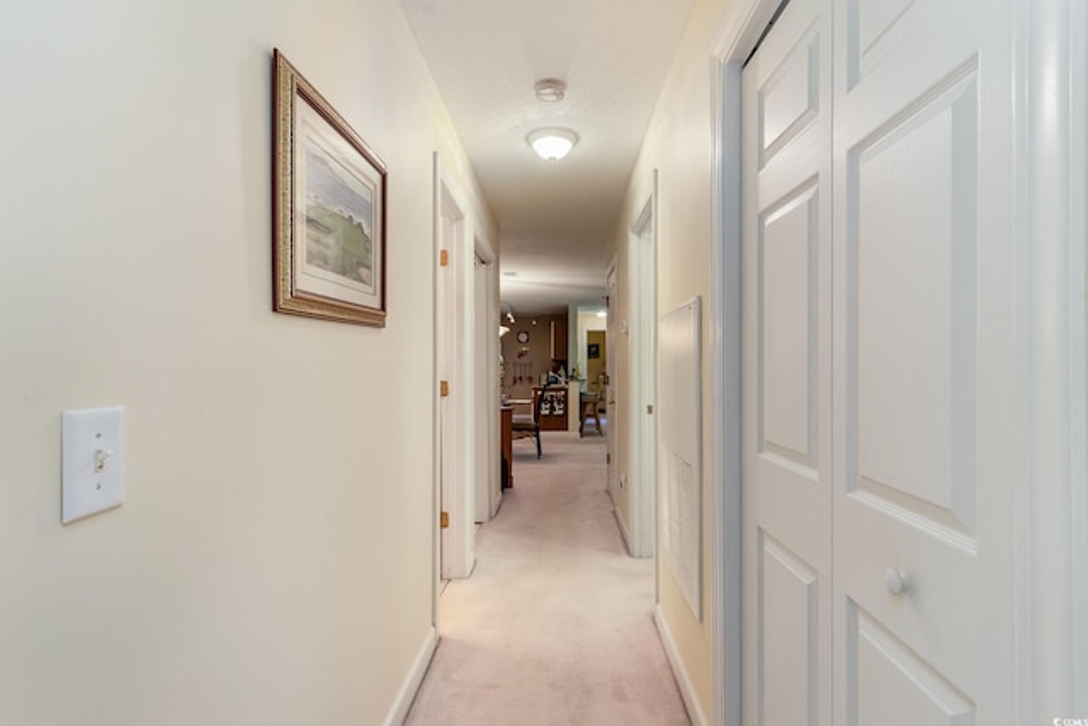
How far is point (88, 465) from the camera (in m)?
0.66
